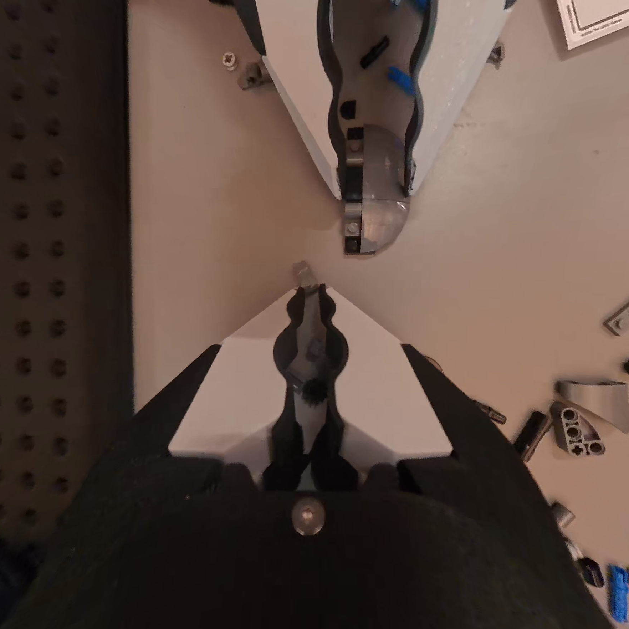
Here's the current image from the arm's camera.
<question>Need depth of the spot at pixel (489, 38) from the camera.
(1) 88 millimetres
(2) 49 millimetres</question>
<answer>1</answer>
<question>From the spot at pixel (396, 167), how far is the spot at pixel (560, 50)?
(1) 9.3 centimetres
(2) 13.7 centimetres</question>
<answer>1</answer>
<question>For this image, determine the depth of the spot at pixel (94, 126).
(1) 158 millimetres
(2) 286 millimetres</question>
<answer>1</answer>
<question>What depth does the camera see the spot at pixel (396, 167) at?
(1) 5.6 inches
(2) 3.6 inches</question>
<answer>1</answer>
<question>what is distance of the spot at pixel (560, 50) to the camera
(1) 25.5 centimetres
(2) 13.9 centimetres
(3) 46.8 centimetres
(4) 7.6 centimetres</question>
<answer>2</answer>
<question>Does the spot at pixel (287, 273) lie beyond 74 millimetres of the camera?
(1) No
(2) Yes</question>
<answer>2</answer>
